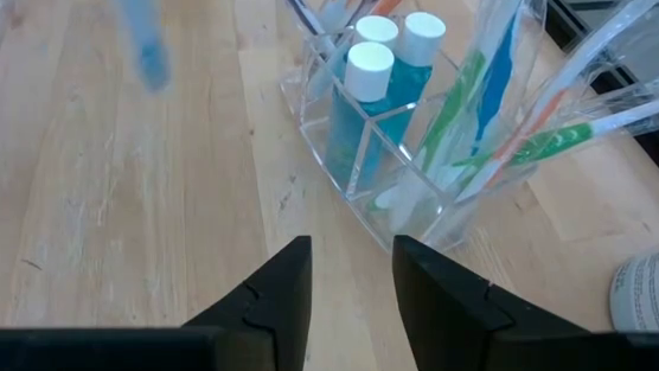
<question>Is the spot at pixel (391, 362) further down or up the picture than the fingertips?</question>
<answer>down</answer>
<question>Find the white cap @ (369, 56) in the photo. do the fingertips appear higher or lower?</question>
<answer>lower</answer>
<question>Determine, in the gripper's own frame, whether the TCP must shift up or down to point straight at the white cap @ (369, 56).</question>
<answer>up</answer>
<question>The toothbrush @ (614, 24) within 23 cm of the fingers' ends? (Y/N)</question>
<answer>Y</answer>
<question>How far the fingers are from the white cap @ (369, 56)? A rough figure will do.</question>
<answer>4 in</answer>
